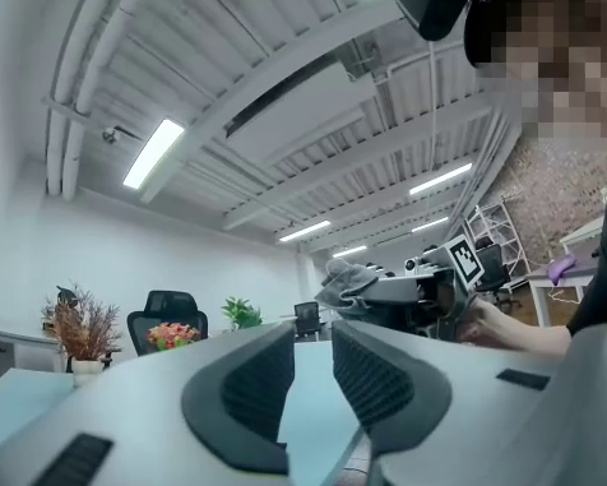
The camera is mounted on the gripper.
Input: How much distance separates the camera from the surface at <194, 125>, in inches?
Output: 80.3 in
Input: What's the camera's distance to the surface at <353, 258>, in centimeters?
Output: 655.1 cm
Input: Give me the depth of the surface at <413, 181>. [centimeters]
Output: 426.6 cm
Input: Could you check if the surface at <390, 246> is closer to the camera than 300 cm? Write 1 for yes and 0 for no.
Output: 0
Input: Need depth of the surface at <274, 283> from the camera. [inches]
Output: 214.4 in
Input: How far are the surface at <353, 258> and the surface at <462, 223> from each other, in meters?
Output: 3.945 m
